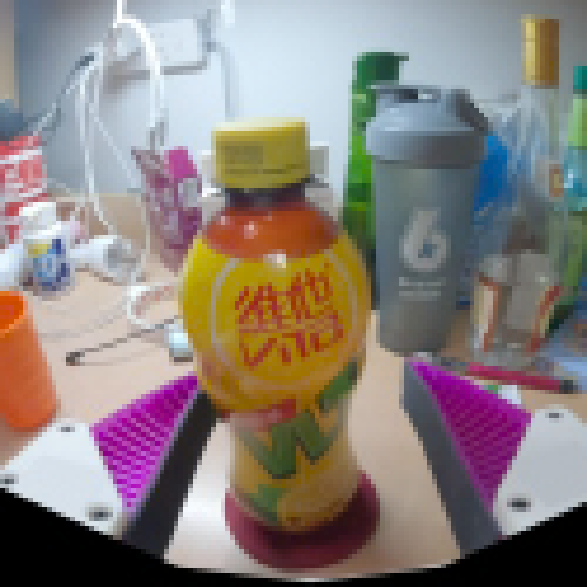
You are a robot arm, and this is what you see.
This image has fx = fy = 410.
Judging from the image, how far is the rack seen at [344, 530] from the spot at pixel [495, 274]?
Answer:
There isn't a rack in this view.
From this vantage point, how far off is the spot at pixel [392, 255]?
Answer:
30.5 centimetres.
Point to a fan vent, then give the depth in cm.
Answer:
The camera can't see the fan vent from here.
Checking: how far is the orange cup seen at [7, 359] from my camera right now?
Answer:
23.0 centimetres.
